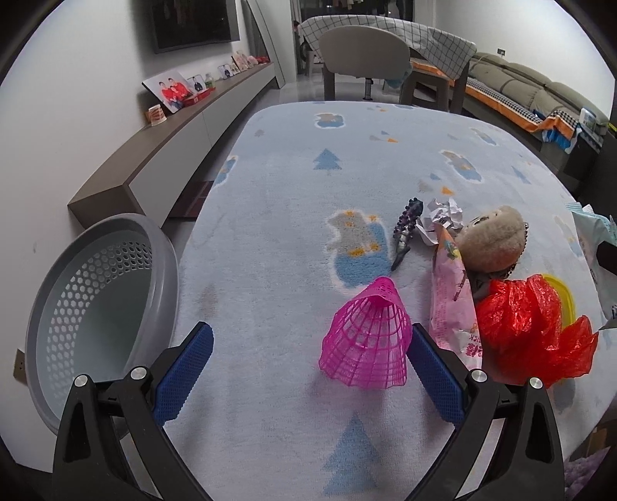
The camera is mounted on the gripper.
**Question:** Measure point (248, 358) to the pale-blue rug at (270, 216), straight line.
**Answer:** roughly 13.2 centimeters

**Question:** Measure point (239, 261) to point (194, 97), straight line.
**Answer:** roughly 110.3 centimeters

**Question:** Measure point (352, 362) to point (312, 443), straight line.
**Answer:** roughly 5.7 centimeters

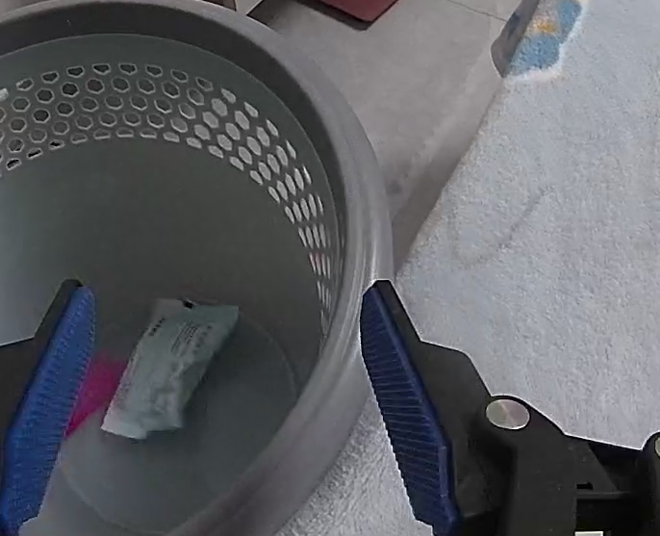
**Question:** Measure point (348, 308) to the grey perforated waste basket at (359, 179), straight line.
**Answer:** roughly 4.5 centimeters

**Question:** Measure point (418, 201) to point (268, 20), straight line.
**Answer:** roughly 39.2 centimeters

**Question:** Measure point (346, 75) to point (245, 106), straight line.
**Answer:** roughly 61.3 centimeters

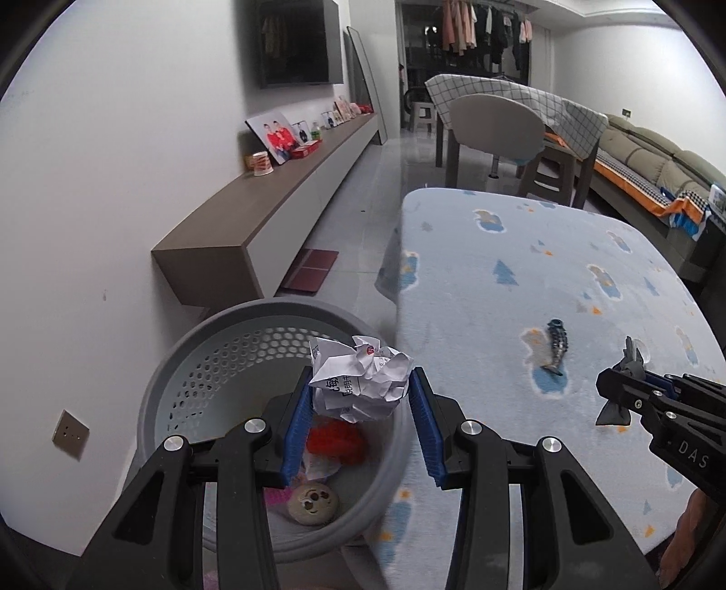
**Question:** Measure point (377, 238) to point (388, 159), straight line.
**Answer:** roughly 145.4 centimeters

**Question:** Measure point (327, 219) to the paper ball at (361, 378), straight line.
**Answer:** roughly 139.0 centimeters

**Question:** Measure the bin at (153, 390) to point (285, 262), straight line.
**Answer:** roughly 59.5 centimeters

